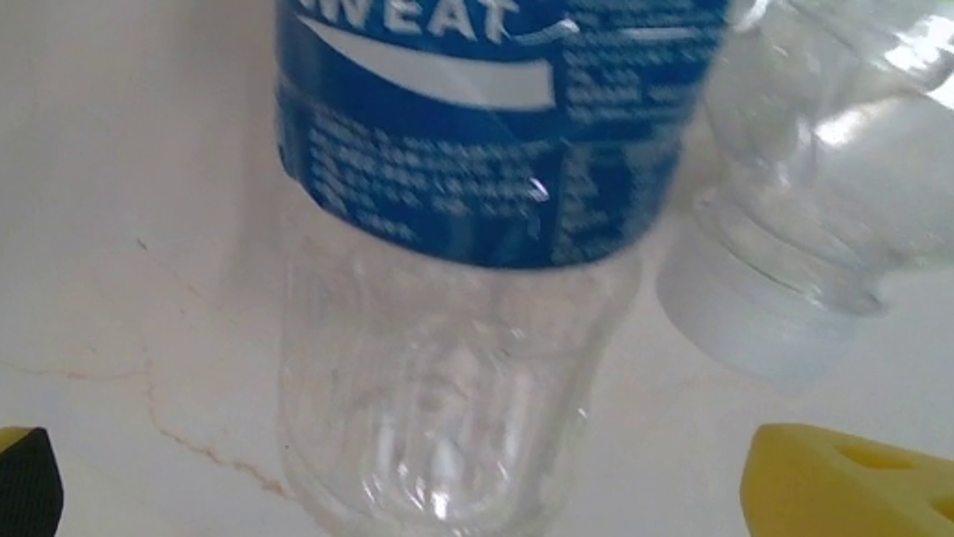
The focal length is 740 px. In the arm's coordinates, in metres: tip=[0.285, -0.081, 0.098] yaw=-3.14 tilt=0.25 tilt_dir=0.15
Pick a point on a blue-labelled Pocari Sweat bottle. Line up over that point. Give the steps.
Blue-labelled Pocari Sweat bottle: at (479, 118)
Where the gripper would land: (485, 182)
Error right in the image ≈ 0.006 m
Error up in the image ≈ 0.041 m
Image right, in the arm's axes = (cos(yaw), sin(yaw)) = (cos(-3.14), sin(-3.14)) = (-1.000, -0.002)
Image up, in the arm's axes = (-sin(yaw), cos(yaw)) = (0.002, -1.000)
Move = error right * image right + error up * image up = 0.006 * (-1.000, -0.002) + 0.041 * (0.002, -1.000) = (-0.006, -0.041) m
Goal = tip + move = (0.285, -0.081) + (-0.006, -0.041) = (0.279, -0.122) m
Distance to move = sqrt((-0.006)^2 + (-0.041)^2) = 0.041 m
Already lined up (within 0.02 m)? 0.041 >= 0.02, so no
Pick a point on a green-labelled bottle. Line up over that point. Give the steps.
Green-labelled bottle: at (852, 25)
Where the gripper would land: (485, 182)
Error right in the image ≈ 0.064 m
Error up in the image ≈ 0.039 m
Image right, in the arm's axes = (cos(yaw), sin(yaw)) = (cos(-3.14), sin(-3.14)) = (-1.000, -0.002)
Image up, in the arm's axes = (-sin(yaw), cos(yaw)) = (0.002, -1.000)
Move = error right * image right + error up * image up = 0.064 * (-1.000, -0.002) + 0.039 * (0.002, -1.000) = (-0.064, -0.039) m
Goal = tip + move = (0.285, -0.081) + (-0.064, -0.039) = (0.221, -0.120) m
Distance to move = sqrt((-0.064)^2 + (-0.039)^2) = 0.075 m
Already lined up (within 0.02 m)? 0.075 >= 0.02, so no
